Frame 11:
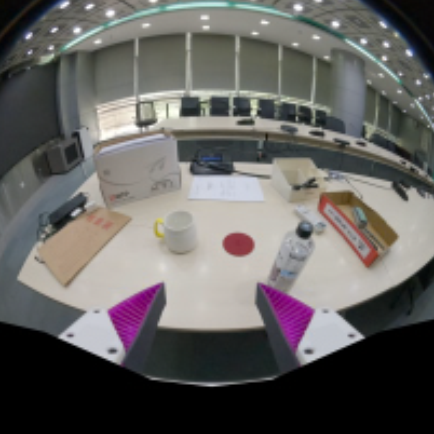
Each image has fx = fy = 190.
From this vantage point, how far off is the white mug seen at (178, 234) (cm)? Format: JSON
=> {"value_cm": 47.0}
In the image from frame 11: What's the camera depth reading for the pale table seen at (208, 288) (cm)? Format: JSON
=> {"value_cm": 42.9}
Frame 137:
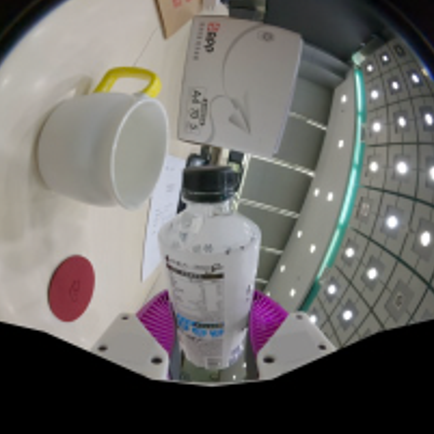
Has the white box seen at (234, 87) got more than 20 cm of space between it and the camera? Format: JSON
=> {"value": true}
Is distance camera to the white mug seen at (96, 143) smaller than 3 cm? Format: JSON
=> {"value": false}
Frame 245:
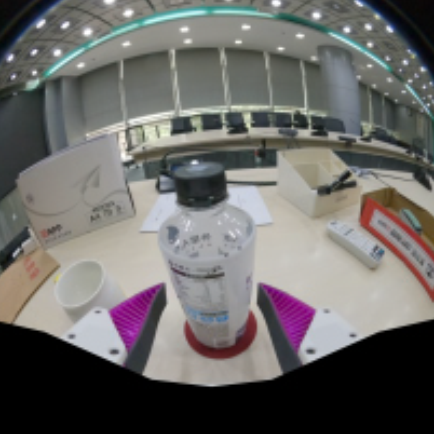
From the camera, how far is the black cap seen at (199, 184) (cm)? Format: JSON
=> {"value_cm": 9.7}
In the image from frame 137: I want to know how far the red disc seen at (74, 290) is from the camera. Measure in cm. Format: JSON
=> {"value_cm": 16.3}
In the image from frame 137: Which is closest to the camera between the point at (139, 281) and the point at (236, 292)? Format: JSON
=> {"value": "point at (236, 292)"}
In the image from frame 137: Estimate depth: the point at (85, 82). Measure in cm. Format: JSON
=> {"value_cm": 10.4}
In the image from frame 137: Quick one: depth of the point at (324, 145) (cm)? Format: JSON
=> {"value_cm": 416.3}
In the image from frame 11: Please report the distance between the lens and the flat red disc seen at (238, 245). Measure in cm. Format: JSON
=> {"value_cm": 54.2}
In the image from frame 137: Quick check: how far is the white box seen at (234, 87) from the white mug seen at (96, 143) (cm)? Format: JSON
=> {"value_cm": 33.1}
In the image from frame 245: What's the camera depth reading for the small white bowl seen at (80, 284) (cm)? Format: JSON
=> {"value_cm": 20.1}
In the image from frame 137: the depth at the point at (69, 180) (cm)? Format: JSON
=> {"value_cm": 8.9}
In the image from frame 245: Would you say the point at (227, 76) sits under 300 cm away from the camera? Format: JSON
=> {"value": false}
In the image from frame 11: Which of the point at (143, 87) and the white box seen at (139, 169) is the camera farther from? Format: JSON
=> {"value": "point at (143, 87)"}
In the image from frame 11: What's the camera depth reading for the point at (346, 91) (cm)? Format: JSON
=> {"value_cm": 282.1}
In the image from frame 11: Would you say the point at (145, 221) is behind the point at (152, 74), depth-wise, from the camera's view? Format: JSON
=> {"value": false}
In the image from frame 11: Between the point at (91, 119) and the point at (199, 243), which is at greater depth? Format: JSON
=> {"value": "point at (91, 119)"}
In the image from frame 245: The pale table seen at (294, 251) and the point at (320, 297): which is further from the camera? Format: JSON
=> {"value": "pale table seen at (294, 251)"}
